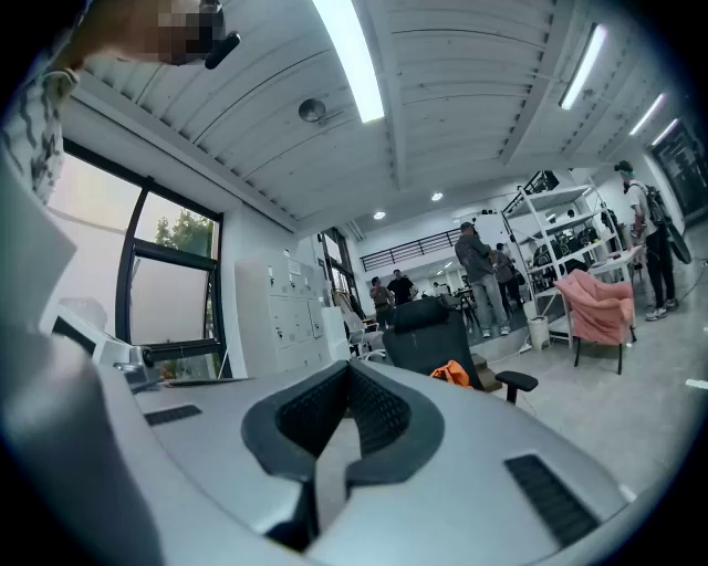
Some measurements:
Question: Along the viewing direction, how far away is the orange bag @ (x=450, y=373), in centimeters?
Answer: Roughly 72.1 centimeters.

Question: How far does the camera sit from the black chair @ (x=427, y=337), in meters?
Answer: Roughly 0.948 meters.

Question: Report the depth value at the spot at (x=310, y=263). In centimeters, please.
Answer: Roughly 311.6 centimeters.

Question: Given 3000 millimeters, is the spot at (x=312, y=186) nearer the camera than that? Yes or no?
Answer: Yes.

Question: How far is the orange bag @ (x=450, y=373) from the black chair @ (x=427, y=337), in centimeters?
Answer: Roughly 26.1 centimeters.

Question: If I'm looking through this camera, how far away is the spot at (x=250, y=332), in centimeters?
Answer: Roughly 128.8 centimeters.

